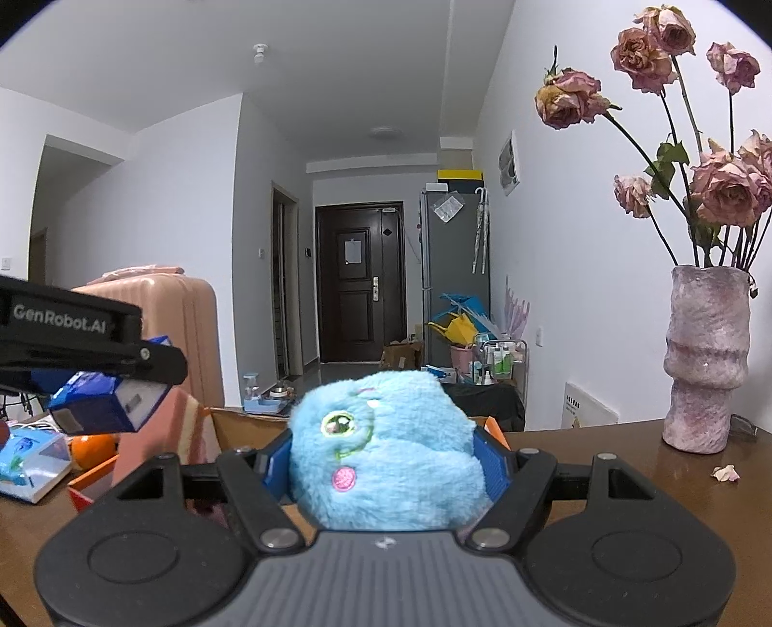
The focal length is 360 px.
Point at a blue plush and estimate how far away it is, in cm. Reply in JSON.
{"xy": [381, 456], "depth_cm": 11.0}
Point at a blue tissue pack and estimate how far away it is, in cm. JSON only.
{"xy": [92, 403], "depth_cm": 12.3}
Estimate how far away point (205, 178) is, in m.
2.409
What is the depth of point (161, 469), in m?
0.075
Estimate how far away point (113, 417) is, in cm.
12.7
